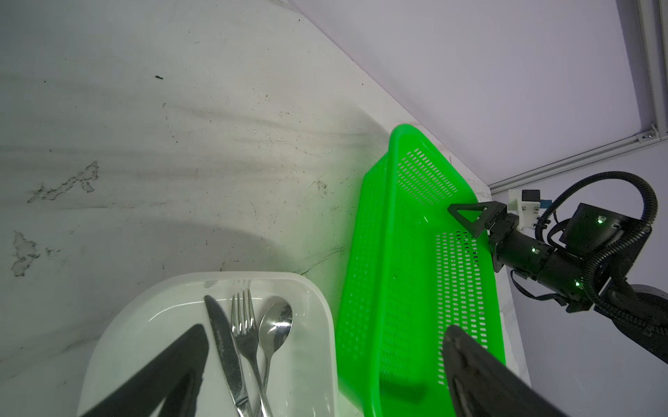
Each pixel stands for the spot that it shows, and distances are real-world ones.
The spot at pixel 581,322 lies at a distance from the spot at pixel 560,145 of about forty-five centimetres.
In the depth comparison of the spot at pixel 595,281 and the spot at pixel 581,322, the closer one is the spot at pixel 595,281.
Along the camera's viewing axis, the spot at pixel 438,392 is thirty-four centimetres out.
